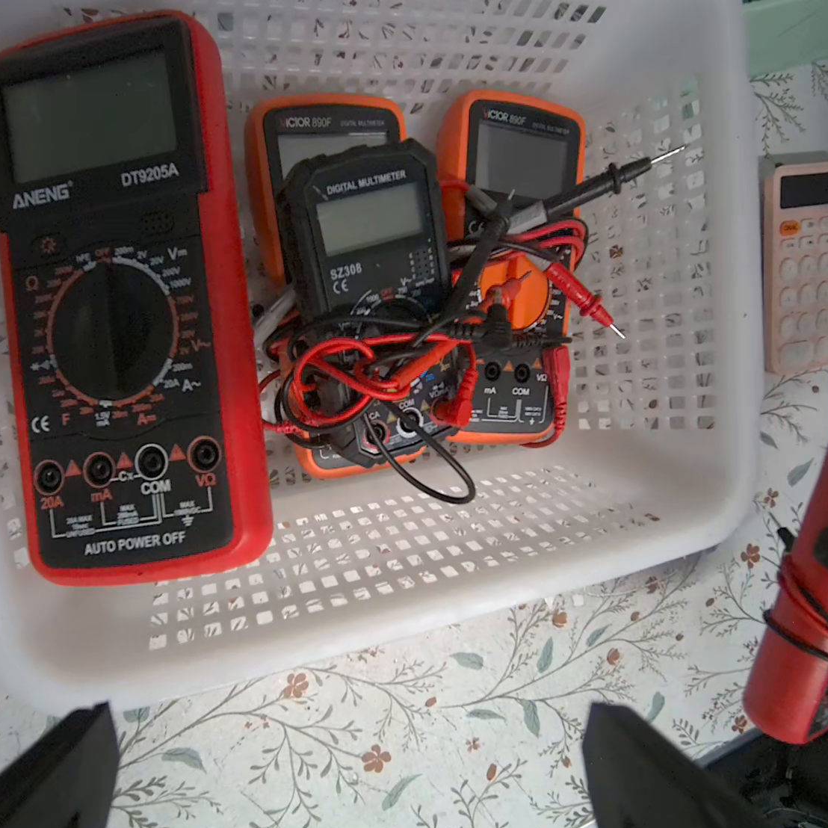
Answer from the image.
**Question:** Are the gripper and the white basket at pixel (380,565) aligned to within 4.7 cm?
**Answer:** No.

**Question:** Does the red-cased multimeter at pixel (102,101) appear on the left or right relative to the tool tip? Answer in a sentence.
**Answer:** To line up with the red-cased multimeter at pixel (102,101), the gripper must shift left.

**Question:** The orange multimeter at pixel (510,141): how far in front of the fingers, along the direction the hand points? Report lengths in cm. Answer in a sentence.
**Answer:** In the gripper's forward direction, the gap from the tips to the orange multimeter at pixel (510,141) measures 24.6 cm.

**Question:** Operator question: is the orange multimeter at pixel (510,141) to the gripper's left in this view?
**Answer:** No.

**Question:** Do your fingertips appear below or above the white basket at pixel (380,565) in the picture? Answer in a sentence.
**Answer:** In the picture, the fingertips are below the white basket at pixel (380,565).

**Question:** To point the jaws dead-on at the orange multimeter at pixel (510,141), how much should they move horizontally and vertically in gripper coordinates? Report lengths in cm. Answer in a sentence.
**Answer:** The sideways and vertical offset from the gripper's axis to the orange multimeter at pixel (510,141) is 9.0 cm right and 10.3 cm up.

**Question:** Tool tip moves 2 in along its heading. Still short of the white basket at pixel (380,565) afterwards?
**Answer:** Yes.

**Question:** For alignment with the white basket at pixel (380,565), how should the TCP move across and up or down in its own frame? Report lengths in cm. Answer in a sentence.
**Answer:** In the gripper's own frame, pointing the fingers straight at the white basket at pixel (380,565) calls for a shift of 1.8 cm right and 6.5 cm down.

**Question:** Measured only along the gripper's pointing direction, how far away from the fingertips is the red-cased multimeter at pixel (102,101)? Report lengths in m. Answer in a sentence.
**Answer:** In the gripper's forward direction, the gap from the tips to the red-cased multimeter at pixel (102,101) measures 0.145 m.

